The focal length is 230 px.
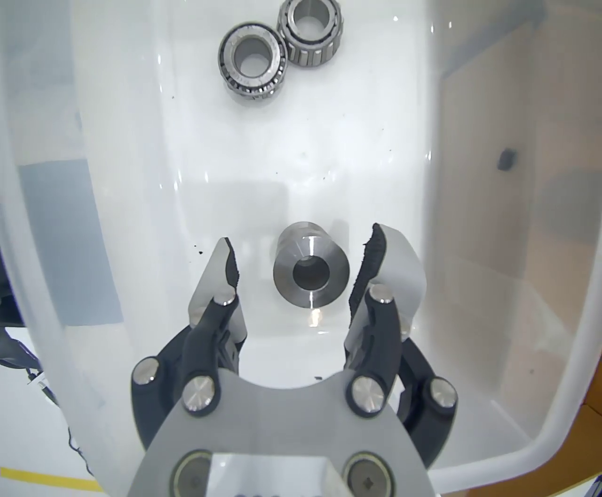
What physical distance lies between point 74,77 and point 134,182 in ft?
0.25

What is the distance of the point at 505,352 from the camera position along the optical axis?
0.330 feet

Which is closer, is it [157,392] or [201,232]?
[157,392]

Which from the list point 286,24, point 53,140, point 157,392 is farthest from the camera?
point 53,140

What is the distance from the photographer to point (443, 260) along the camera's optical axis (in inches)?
5.55

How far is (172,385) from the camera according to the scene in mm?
67

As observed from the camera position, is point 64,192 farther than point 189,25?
Yes

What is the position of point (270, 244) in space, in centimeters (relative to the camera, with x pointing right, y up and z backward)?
(-1.6, -0.4, -15.7)

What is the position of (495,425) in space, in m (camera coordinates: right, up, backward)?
(0.104, -0.095, -0.100)

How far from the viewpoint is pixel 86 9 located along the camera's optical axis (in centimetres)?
11.9

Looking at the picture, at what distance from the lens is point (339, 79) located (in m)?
0.13

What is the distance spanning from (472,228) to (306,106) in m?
0.12

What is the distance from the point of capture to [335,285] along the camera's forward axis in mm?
112

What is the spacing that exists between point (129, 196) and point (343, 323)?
17.6cm

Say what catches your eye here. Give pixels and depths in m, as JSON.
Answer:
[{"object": "steel cylindrical bushing", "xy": [310, 269], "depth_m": 0.112}]

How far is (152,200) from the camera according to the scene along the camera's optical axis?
14.6 centimetres

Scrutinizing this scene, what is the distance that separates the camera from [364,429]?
50 millimetres

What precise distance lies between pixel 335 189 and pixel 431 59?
99 mm
